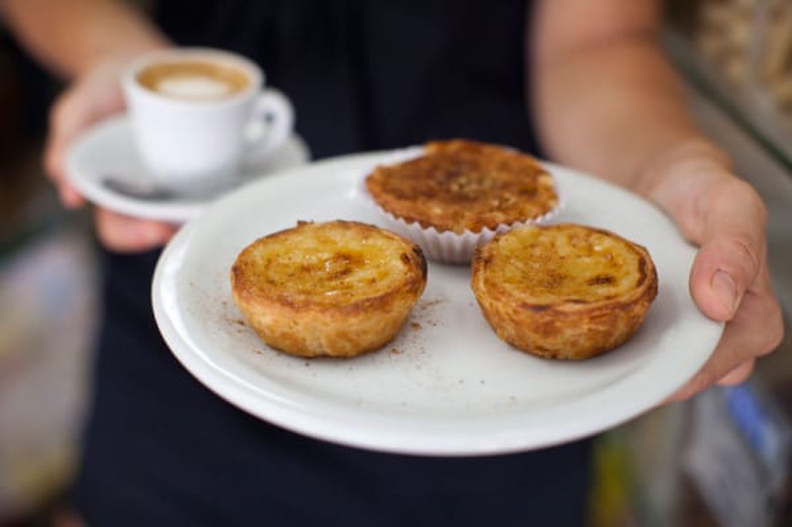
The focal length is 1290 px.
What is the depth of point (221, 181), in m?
0.67
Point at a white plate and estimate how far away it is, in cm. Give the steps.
Location: (437, 336)
Edge pixels: (156, 308), (702, 359)
Size in pixels = sqrt((702 - 156)^2 + (359 - 308)^2) = 548 px
True size: about 19.6 cm
Distance from the camera = focal length * true size / size in pixels = 1290 * 19.6 / 548 = 46.1 cm
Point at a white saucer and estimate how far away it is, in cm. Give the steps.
Location: (130, 167)
Edge pixels: (66, 169), (306, 161)
Size in pixels = sqrt((306 - 66)^2 + (169 - 161)^2) = 240 px
True size: about 12.4 cm
Distance from the camera = focal length * true size / size in pixels = 1290 * 12.4 / 240 = 66.7 cm
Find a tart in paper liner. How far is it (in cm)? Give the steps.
Location: (446, 239)
Edge pixels: (367, 202), (555, 215)
Size in pixels = sqrt((555 - 367)^2 + (215 - 202)^2) = 188 px
True size: about 7.7 cm
Distance from the camera = focal length * true size / size in pixels = 1290 * 7.7 / 188 = 52.8 cm
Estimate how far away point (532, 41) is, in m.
0.75
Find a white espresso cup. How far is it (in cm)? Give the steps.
Location: (202, 116)
Edge pixels: (127, 102), (291, 132)
Size in pixels = sqrt((291 - 127)^2 + (132 - 102)^2) = 167 px
True size: about 8.6 cm
Distance from the camera = focal length * true size / size in pixels = 1290 * 8.6 / 167 = 66.4 cm
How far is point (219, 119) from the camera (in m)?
0.65
